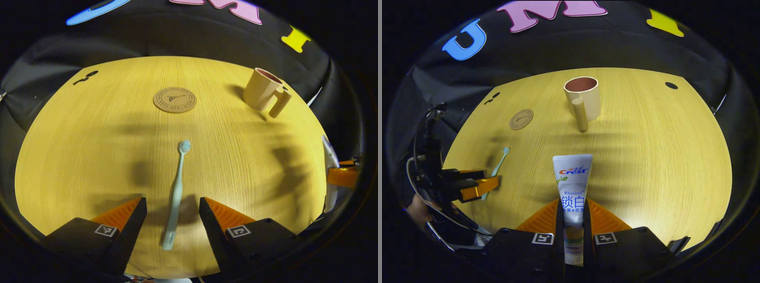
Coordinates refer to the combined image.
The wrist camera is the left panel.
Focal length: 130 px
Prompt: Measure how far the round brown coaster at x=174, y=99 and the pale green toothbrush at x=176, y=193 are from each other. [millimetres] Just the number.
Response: 196

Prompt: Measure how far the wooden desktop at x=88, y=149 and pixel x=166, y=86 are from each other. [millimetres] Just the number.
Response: 229

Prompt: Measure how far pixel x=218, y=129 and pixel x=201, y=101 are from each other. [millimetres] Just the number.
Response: 81

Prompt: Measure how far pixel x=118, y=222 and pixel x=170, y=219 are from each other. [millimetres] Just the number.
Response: 69

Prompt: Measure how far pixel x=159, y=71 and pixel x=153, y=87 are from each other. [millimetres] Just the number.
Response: 106

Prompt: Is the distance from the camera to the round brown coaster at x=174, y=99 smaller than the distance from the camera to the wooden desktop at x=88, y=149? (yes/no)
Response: no

